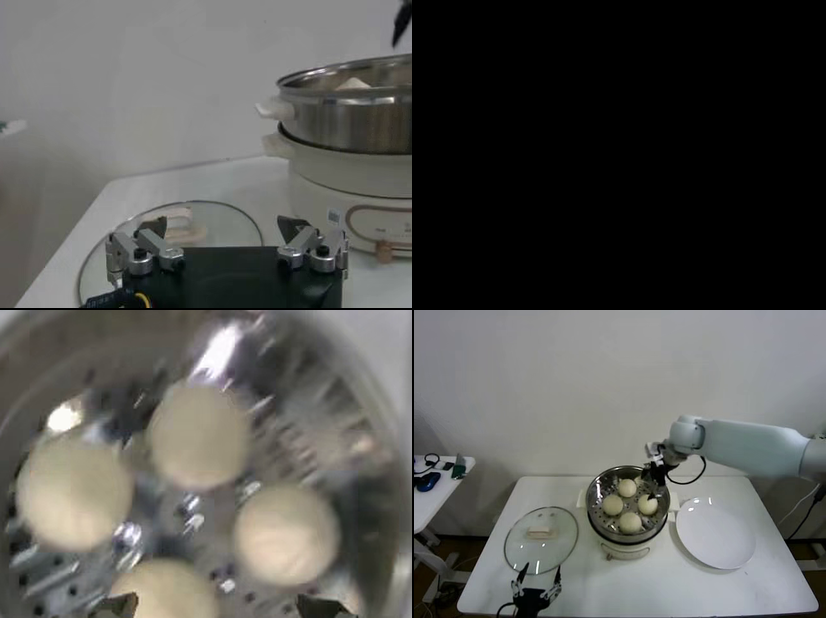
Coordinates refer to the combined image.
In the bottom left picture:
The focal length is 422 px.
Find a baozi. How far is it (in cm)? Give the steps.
Pixel: (201, 435)
Edges: (194, 490), (202, 383)
Apparent size = √((202 - 194)² + (490 - 383)²) = 107 px
Real size ≈ 7.7 cm
Distance from the camera = focal length · real size / apparent size = 422 · 7.7 / 107 = 30.4 cm
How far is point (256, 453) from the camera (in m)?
0.327
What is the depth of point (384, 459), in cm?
28.2
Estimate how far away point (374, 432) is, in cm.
28.5
